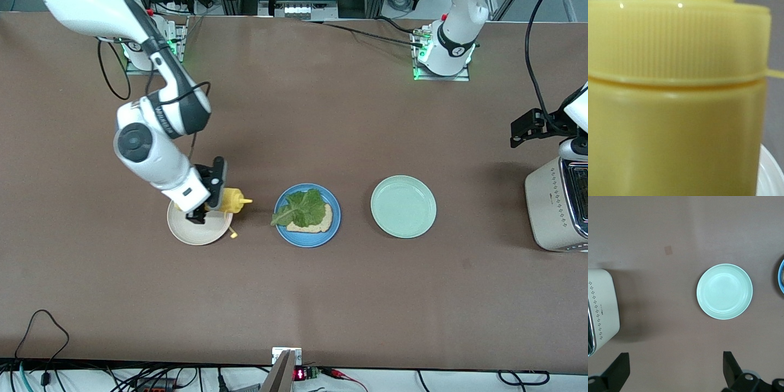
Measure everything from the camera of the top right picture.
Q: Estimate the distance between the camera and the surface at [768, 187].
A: About 0.282m from the camera.
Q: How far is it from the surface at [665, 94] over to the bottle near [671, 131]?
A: Looks like 0.009m.
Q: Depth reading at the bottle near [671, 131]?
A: Looks like 0.068m.
